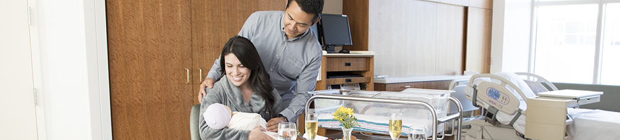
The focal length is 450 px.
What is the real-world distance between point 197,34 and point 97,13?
0.62 m

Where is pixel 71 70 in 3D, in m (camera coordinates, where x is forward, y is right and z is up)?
(2.58, -1.34, 0.00)

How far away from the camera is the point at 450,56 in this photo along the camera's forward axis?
19.3ft

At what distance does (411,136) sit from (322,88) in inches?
92.3

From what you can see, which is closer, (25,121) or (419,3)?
(25,121)

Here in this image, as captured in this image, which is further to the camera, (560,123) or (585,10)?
(585,10)

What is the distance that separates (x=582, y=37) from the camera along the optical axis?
6066 millimetres

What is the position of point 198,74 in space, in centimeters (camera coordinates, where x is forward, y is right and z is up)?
(302, -74, -3)

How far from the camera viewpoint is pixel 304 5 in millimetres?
1964

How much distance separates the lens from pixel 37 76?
2.57 m

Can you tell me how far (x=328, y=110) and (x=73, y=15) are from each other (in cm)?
150

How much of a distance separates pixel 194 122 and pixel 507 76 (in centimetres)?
305

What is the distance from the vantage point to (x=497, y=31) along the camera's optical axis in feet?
20.7

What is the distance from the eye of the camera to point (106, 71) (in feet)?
8.57

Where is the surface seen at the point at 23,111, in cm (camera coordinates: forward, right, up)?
(258, -160, -23)

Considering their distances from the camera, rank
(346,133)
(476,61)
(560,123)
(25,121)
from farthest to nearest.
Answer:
(476,61)
(560,123)
(25,121)
(346,133)

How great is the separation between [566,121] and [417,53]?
7.04 ft

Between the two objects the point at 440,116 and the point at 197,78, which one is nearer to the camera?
the point at 440,116

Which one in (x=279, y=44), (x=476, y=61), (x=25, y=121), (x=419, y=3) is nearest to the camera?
(x=279, y=44)

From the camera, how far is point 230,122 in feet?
6.33

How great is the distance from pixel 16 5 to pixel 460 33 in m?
5.06

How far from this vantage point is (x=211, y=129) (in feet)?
6.30

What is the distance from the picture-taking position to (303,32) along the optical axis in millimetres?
2143
